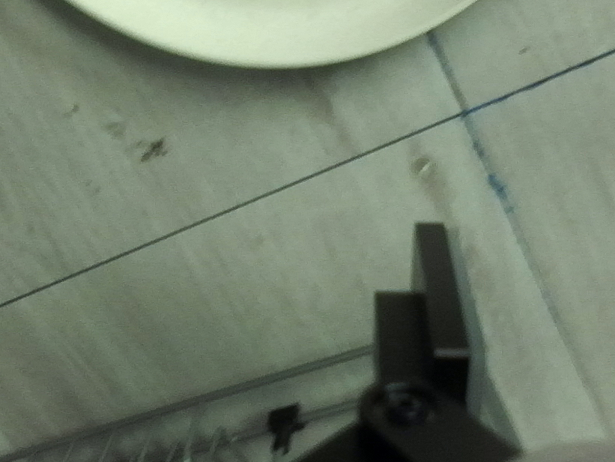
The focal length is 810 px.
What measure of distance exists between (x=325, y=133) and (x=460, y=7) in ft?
0.268

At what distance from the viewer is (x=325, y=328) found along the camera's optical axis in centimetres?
39.5

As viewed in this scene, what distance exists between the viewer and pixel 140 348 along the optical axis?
1.370ft

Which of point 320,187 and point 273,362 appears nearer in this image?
point 320,187

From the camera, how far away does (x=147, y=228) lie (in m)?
0.383

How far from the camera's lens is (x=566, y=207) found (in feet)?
1.137

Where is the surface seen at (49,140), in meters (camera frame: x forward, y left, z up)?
(0.368, 0.114, 0.040)

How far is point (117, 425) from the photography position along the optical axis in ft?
1.446

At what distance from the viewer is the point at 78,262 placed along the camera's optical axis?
1.306 feet

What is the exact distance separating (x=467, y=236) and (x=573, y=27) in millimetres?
100

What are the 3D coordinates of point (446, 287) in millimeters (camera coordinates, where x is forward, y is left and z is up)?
(122, -21, -9)

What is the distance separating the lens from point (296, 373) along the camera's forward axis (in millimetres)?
409

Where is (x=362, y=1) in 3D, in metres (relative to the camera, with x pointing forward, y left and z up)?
(0.311, -0.021, 0.087)

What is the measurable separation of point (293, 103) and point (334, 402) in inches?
6.33

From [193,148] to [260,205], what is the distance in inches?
1.51

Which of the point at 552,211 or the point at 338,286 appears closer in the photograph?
the point at 552,211

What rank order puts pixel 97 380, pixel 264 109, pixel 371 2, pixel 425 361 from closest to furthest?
pixel 425 361, pixel 371 2, pixel 264 109, pixel 97 380

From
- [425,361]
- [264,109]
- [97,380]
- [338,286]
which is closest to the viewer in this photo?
[425,361]

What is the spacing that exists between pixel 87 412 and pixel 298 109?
0.705 feet

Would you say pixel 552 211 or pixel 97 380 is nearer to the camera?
pixel 552 211

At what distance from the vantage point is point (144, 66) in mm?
346

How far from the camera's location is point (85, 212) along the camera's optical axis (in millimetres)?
384

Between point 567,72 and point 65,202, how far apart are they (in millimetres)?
230
